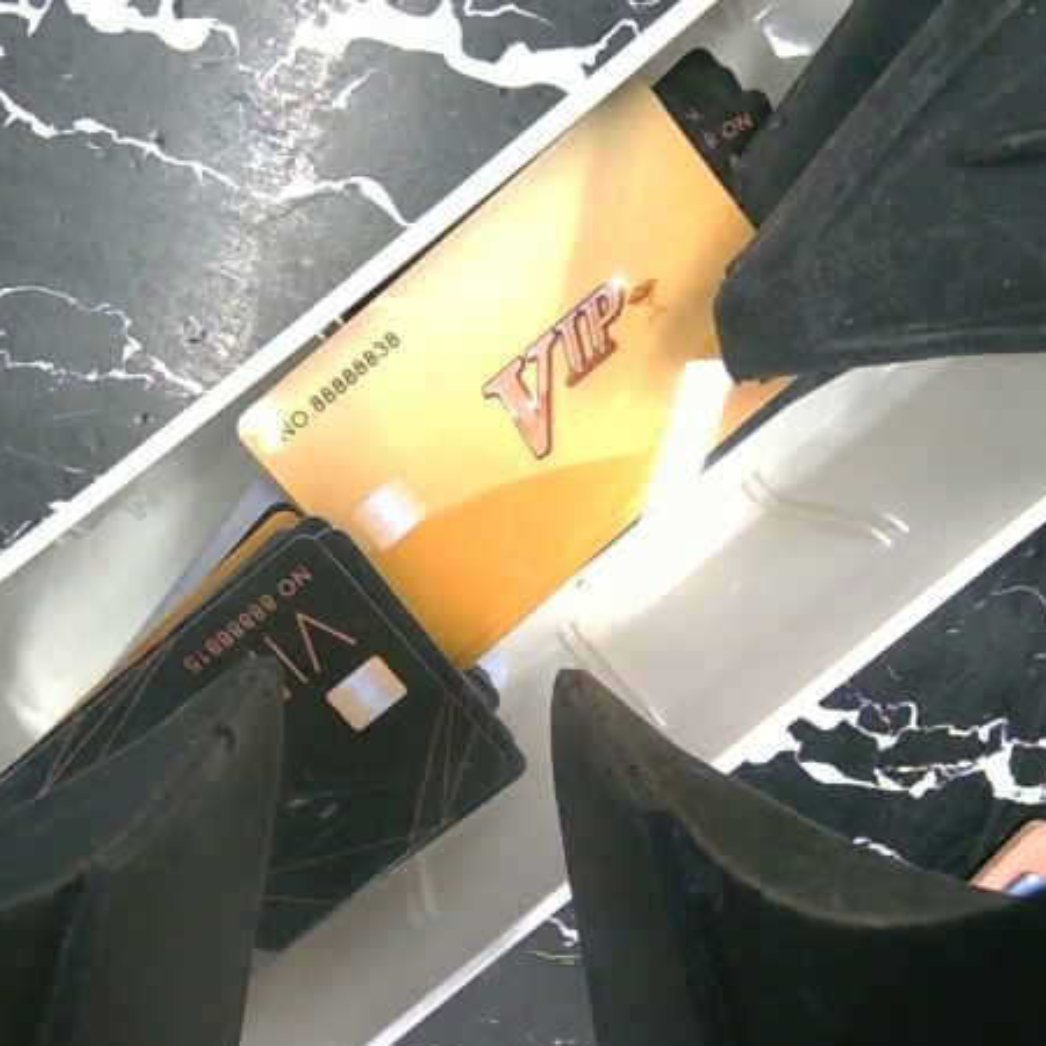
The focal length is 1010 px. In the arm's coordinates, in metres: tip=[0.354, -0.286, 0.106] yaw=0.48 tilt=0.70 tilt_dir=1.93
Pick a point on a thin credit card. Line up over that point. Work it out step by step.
Thin credit card: pixel (398, 754)
Where the gripper would land: (401, 660)
Offset right in the picture ≈ -0.001 m
Offset up in the picture ≈ -0.017 m
Picture right, in the arm's axes = (cos(yaw), sin(yaw)) = (cos(0.48), sin(0.48)) = (0.887, 0.462)
Picture up, in the arm's axes = (-sin(yaw), cos(yaw)) = (-0.462, 0.887)
Move = offset right · picture right + offset up · picture up = -0.001 · (0.887, 0.462) + (-0.017) · (-0.462, 0.887) = (0.007, -0.016) m
New position = tip + move = (0.354, -0.286) + (0.007, -0.016) = (0.361, -0.302) m
Distance to move = √(0.007² + (-0.016)²) = 0.017 m
Lined up already (within 0.02 m)? 0.017 < 0.02, so yes
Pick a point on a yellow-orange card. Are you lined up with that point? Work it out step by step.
Yellow-orange card: pixel (461, 428)
Where the gripper would land: (401, 660)
Offset right in the picture ≈ 0.010 m
Offset up in the picture ≈ 0.037 m
Picture right, in the arm's axes = (cos(yaw), sin(yaw)) = (cos(0.48), sin(0.48)) = (0.887, 0.462)
Picture up, in the arm's axes = (-sin(yaw), cos(yaw)) = (-0.462, 0.887)
Move = offset right · picture right + offset up · picture up = 0.010 · (0.887, 0.462) + 0.037 · (-0.462, 0.887) = (-0.008, 0.037) m
New position = tip + move = (0.354, -0.286) + (-0.008, 0.037) = (0.346, -0.249) m
Distance to move = √((-0.008)² + 0.037²) = 0.038 m
Lined up (within 0.02 m)? 0.038 ≥ 0.02, so no
